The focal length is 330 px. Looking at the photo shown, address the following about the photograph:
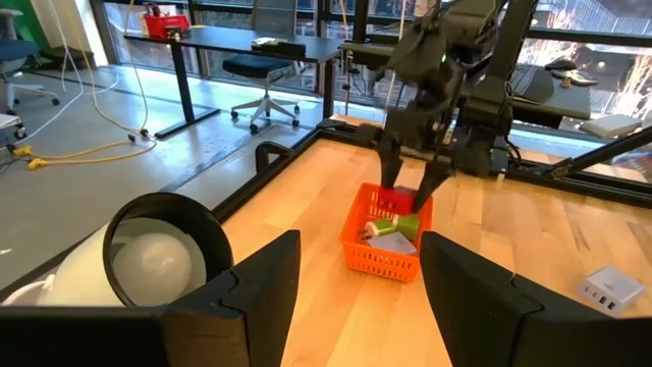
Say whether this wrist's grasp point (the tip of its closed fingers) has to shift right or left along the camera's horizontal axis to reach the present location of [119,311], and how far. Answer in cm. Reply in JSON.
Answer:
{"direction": "left", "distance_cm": 3.3}

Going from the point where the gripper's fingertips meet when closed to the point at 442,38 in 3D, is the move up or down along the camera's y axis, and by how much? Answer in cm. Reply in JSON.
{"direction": "up", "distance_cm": 19.4}

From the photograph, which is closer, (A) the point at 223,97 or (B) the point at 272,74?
(B) the point at 272,74

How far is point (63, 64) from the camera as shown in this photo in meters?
3.933

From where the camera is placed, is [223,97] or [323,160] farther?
[223,97]

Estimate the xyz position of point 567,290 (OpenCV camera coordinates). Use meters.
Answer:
(0.325, 0.140, 0.443)

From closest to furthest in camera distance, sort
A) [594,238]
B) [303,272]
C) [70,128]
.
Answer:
[303,272] → [594,238] → [70,128]

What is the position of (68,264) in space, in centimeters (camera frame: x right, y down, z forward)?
(-20.9, 6.2, 26.2)

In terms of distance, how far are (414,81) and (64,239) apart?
78.76 inches

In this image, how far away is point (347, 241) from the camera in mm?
454

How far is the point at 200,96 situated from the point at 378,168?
3334mm

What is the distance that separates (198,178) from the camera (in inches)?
87.37

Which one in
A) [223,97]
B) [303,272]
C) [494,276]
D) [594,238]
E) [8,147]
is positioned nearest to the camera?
[494,276]

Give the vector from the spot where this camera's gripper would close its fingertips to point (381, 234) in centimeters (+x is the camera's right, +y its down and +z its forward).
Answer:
(6.7, 5.2, 37.6)

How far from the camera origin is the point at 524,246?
0.517 m

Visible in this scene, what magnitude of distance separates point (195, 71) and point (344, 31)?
6.009 feet

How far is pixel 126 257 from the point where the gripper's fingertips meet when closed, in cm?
22.0

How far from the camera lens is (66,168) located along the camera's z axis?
2.262m

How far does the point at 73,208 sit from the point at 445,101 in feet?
7.300

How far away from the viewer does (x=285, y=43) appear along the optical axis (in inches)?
79.20

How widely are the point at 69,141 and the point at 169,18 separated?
128.4cm

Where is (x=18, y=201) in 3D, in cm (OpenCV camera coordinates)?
(-184.1, 8.7, 193.6)

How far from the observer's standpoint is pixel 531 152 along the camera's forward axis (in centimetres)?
78.5

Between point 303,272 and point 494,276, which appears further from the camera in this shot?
point 303,272

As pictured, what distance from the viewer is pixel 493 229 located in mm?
549

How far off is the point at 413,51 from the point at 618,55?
3.447 metres

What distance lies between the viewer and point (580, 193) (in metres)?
0.657
